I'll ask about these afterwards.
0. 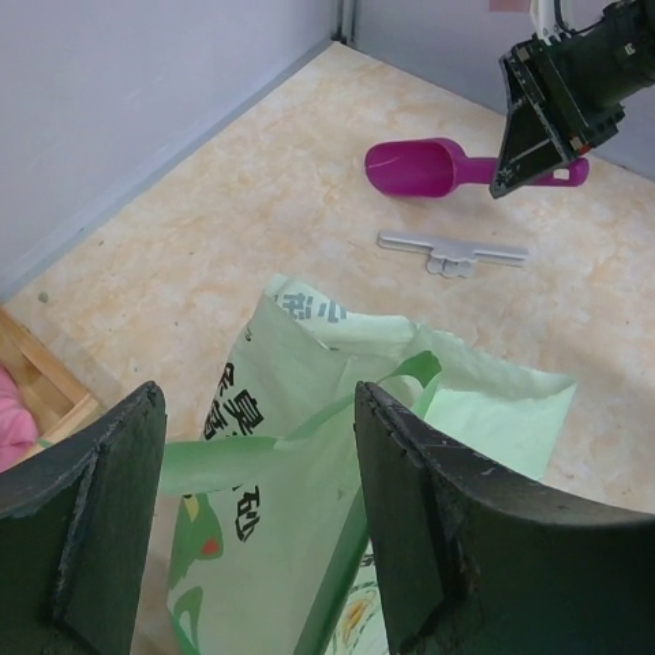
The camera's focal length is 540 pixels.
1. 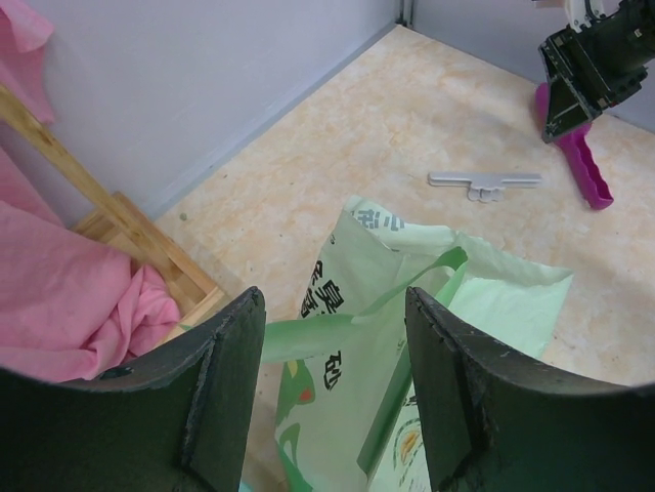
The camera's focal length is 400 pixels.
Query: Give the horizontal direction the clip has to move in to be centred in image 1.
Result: left
